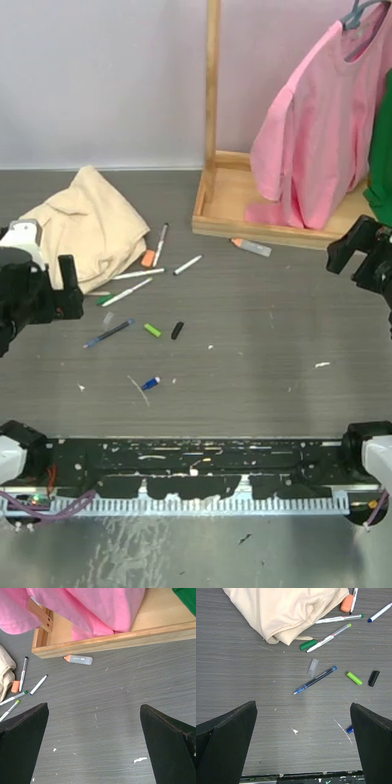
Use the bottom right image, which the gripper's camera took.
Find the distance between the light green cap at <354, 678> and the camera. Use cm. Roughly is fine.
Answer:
Roughly 37 cm.
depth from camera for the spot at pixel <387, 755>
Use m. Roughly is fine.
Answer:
About 0.08 m from the camera.
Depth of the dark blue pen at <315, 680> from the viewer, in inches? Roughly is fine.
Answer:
Its depth is about 15 in.
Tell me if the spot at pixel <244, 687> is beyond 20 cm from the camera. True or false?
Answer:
true
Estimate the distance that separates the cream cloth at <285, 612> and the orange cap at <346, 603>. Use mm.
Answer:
Around 154 mm, point to point.
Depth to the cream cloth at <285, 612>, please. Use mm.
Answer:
Approximately 334 mm.
